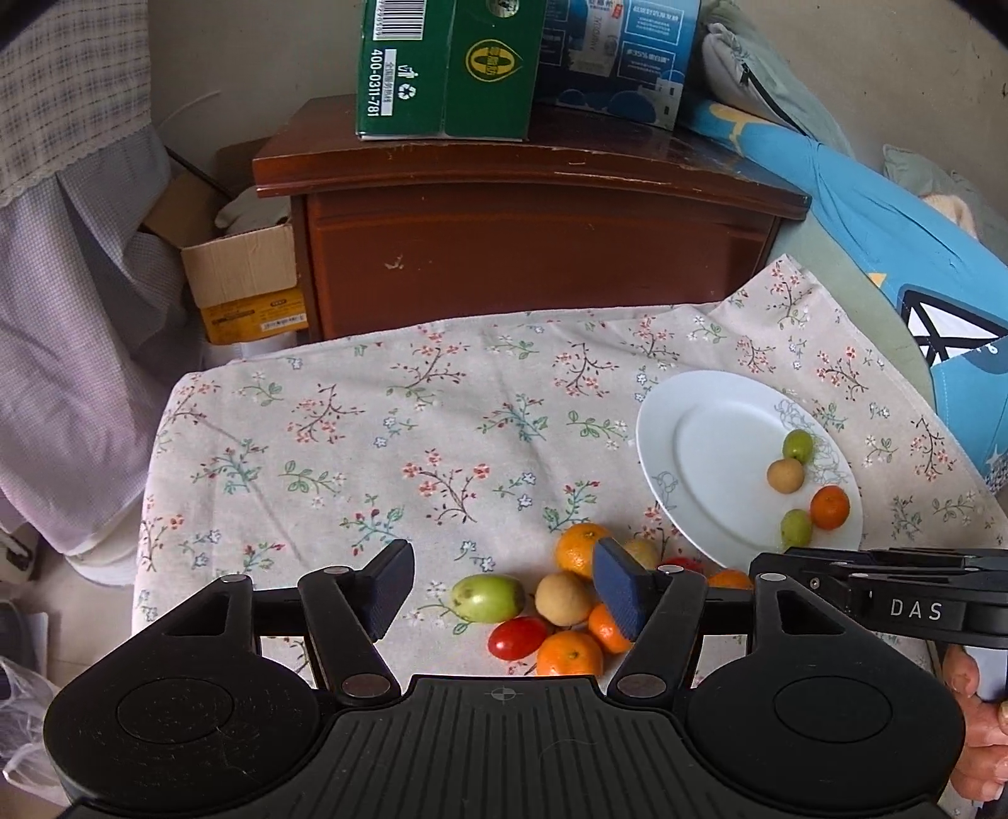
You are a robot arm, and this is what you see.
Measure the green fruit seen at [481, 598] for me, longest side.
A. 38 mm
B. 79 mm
A
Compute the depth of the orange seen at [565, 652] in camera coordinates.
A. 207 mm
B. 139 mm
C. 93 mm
A
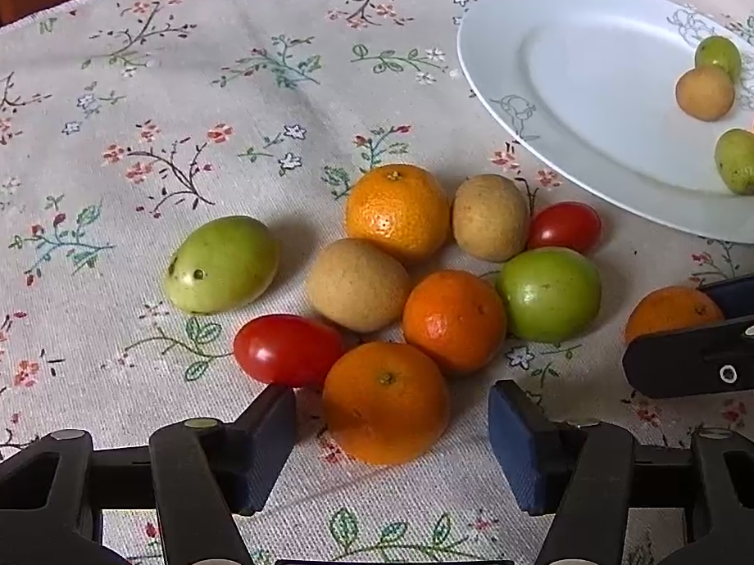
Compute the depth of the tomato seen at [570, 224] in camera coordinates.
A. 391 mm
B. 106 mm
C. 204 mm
C
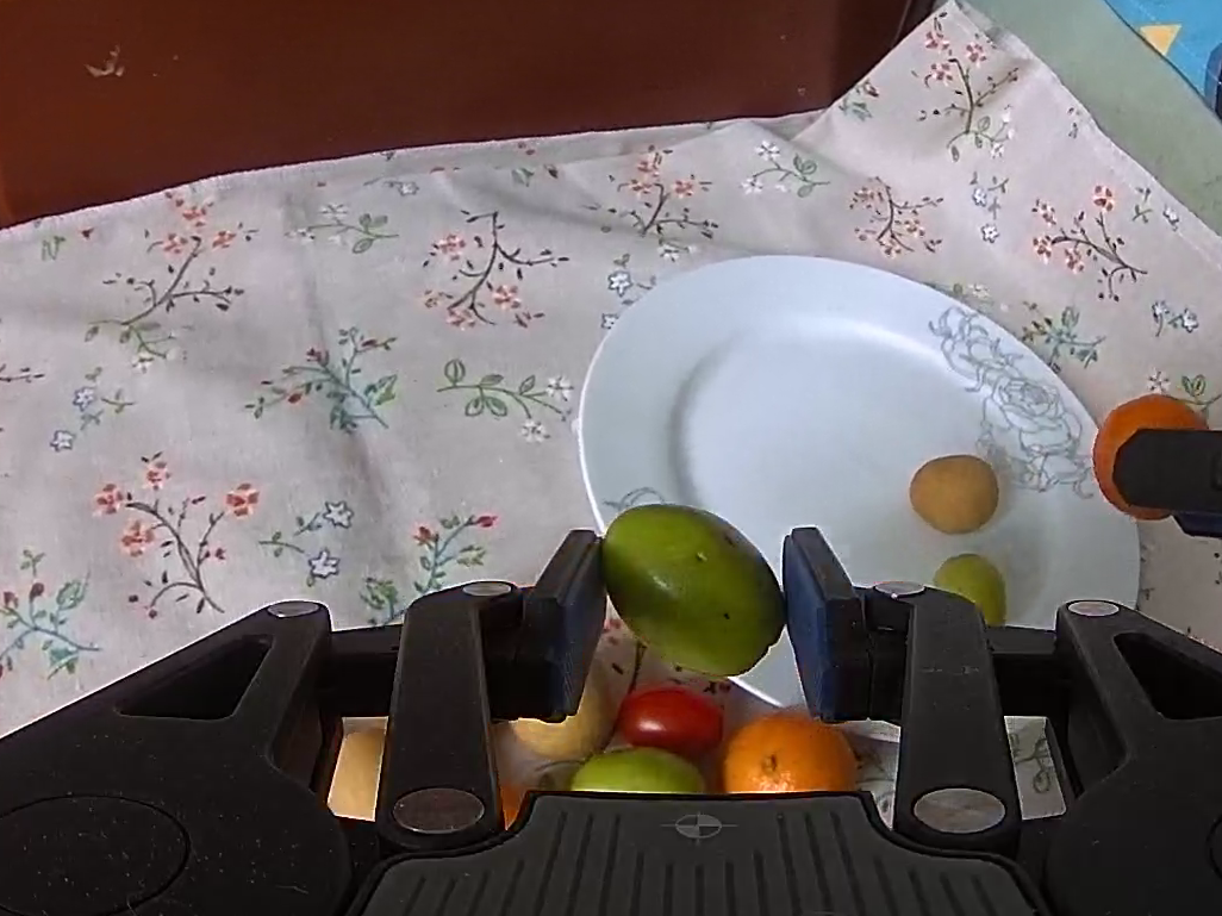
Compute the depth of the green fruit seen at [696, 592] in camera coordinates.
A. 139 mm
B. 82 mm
A
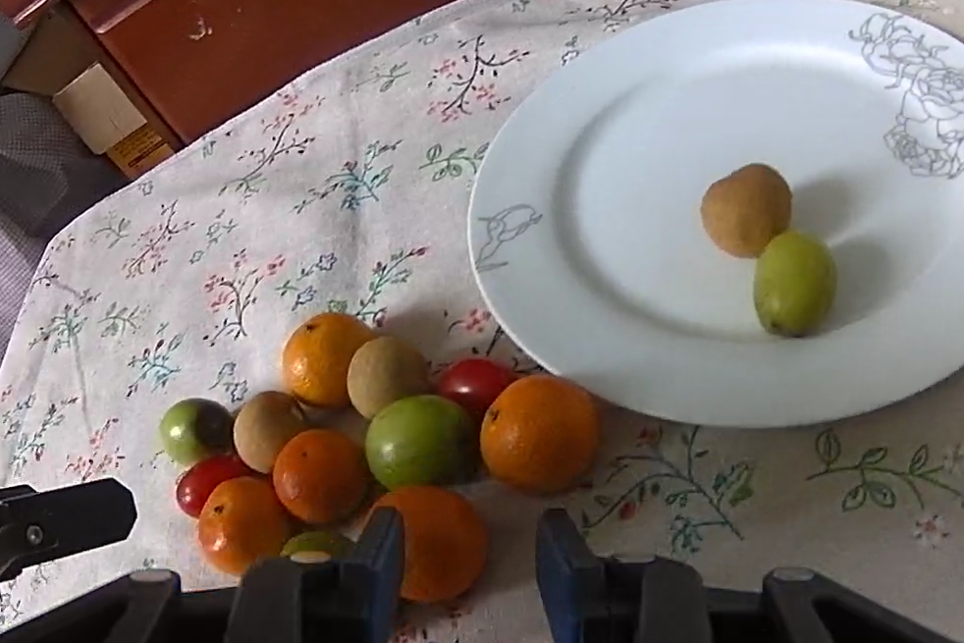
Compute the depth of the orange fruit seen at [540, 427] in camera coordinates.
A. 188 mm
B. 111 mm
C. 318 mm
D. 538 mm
A
